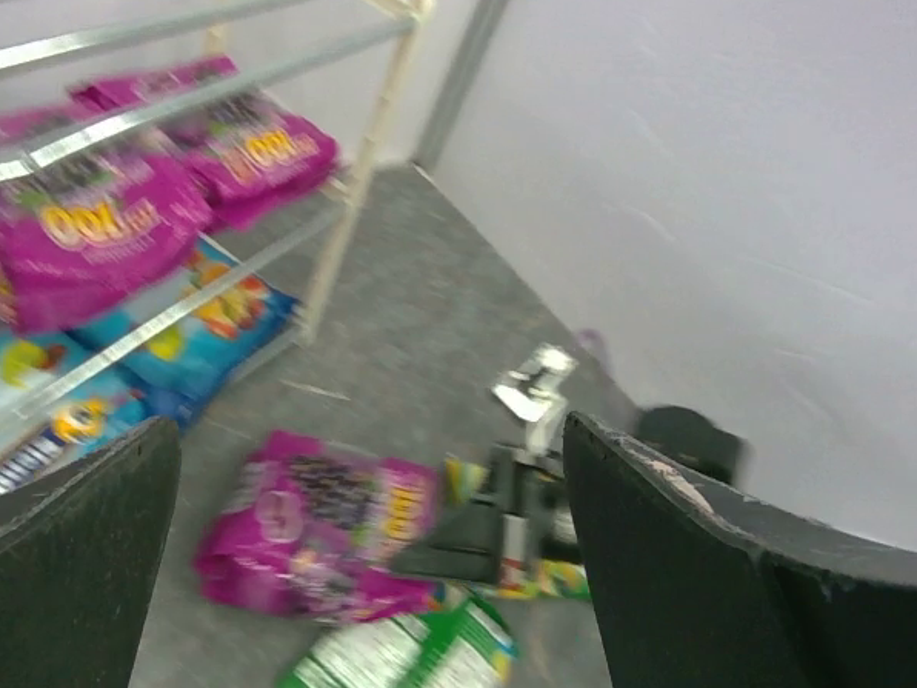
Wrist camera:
<question>lateral delta fingertips to the magenta grape candy bag located at (259, 157)</question>
<answer>Left by 80 mm.</answer>
<question>lateral delta fingertips to the green bag located at (405, 665)</question>
<answer>Right by 24 mm.</answer>
<question>What forward distance along the gripper's pointing direction separates the fingertips from the magenta grape candy bag located at (259, 157)?</question>
<answer>327 mm.</answer>
